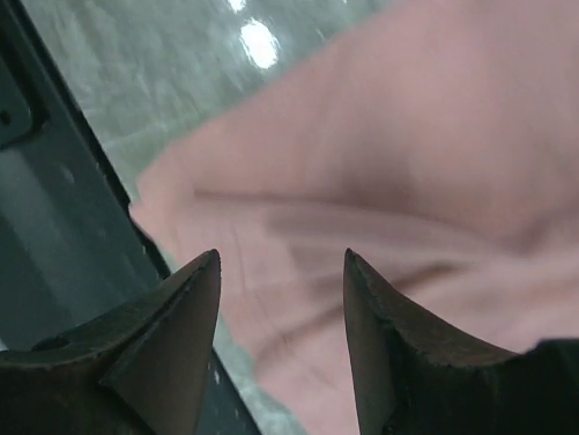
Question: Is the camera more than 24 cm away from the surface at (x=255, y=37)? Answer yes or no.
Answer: No

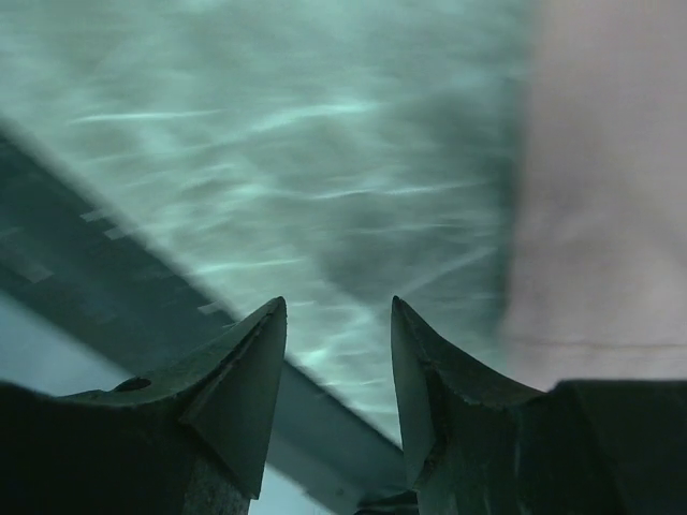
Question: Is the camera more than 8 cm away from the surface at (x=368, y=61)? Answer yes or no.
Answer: Yes

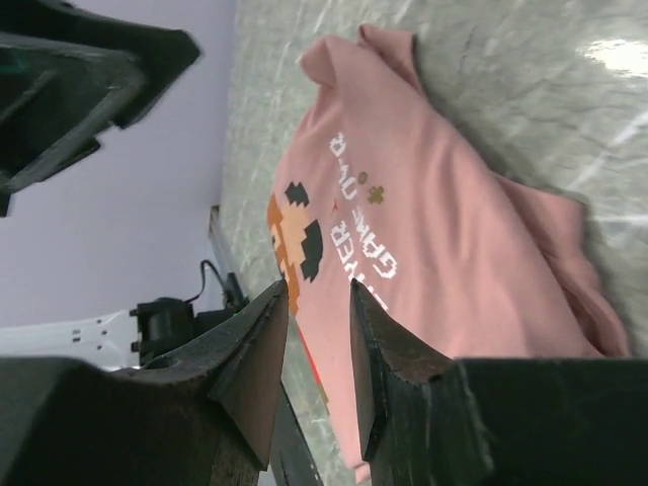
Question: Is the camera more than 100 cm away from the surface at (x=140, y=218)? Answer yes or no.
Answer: No

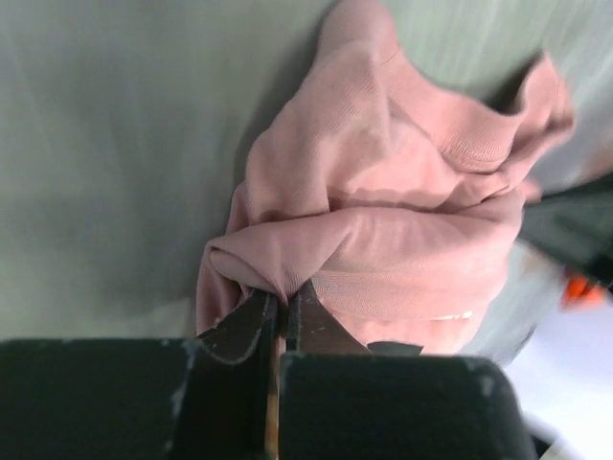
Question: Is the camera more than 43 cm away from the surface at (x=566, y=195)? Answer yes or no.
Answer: No

